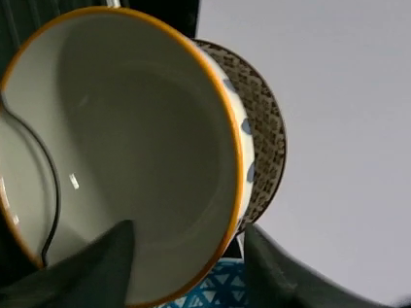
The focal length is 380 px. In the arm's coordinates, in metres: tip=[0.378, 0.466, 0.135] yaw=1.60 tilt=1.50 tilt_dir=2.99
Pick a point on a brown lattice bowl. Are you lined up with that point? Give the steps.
Brown lattice bowl: pixel (271, 150)
Where the gripper would land, going straight down: (186, 230)
Gap right in the image ≈ 0.047 m
Gap up in the image ≈ 0.059 m
Image right, in the arm's axes = (cos(yaw), sin(yaw)) = (cos(1.60), sin(1.60)) = (-0.029, 1.000)
Image up, in the arm's axes = (-sin(yaw), cos(yaw)) = (-1.000, -0.029)
Move = gap right · image right + gap up · image up = 0.047 · (-0.029, 1.000) + 0.059 · (-1.000, -0.029) = (-0.060, 0.045) m
Goal = tip + move = (0.378, 0.466) + (-0.060, 0.045) = (0.318, 0.511) m
Length of the move = √((-0.060)² + 0.045²) = 0.075 m
Lined up (within 0.02 m)? 0.075 ≥ 0.02, so no
